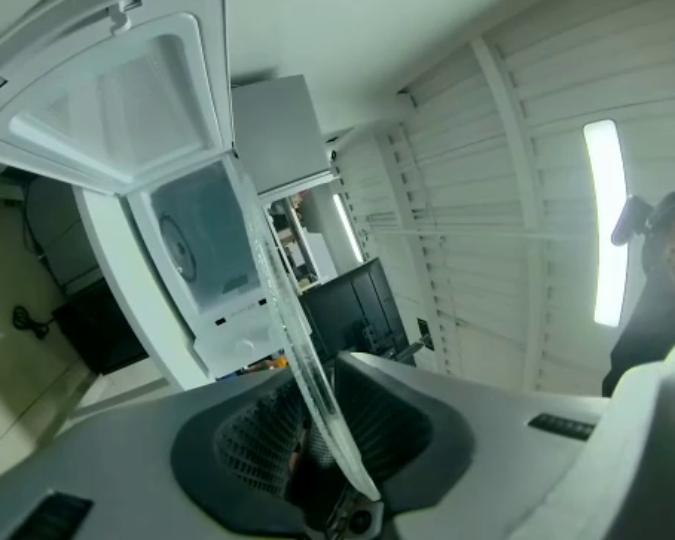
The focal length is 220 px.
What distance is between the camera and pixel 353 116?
1.717m

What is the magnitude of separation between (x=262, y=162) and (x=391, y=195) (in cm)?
236.4

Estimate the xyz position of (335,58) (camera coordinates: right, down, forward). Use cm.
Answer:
(1.0, -117.5, 95.0)

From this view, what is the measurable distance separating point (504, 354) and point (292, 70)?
142.29 inches

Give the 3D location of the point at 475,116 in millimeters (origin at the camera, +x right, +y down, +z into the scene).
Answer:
(1245, -1320, 1573)

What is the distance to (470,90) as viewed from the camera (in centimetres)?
145.1

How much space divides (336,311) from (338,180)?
10.950 ft

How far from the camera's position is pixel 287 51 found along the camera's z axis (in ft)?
2.441

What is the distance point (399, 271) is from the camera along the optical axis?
12.318ft

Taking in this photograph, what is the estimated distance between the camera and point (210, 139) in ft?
0.949

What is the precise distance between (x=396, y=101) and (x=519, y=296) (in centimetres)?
239.2

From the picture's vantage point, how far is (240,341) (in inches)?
17.13

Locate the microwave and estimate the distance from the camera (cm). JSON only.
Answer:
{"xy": [198, 246], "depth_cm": 59.8}

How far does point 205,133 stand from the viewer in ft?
0.883

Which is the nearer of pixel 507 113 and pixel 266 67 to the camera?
pixel 266 67

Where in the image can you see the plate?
(302, 353)

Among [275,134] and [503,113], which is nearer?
[275,134]

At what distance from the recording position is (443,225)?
8.498ft
